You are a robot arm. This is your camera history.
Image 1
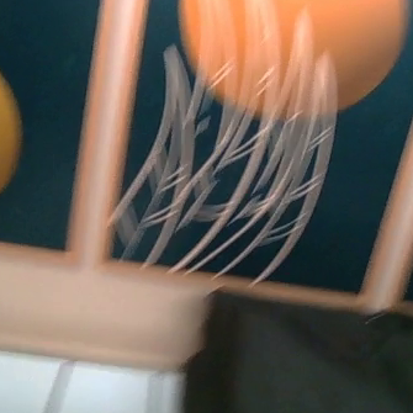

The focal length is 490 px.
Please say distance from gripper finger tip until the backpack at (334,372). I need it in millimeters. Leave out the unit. 367
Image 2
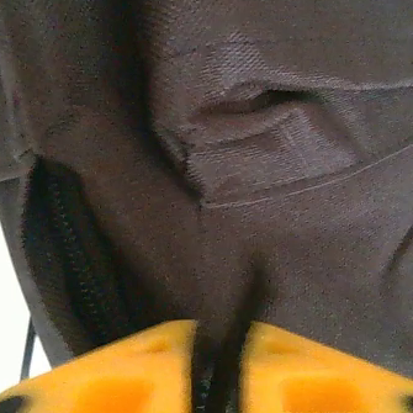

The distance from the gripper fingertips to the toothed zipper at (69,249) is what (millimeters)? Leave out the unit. 35
